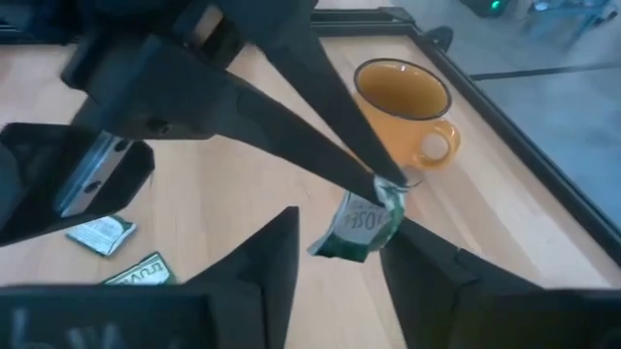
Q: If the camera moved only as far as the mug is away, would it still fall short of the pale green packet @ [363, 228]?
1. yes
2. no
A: 2
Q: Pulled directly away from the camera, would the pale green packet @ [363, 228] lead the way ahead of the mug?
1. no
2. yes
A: 1
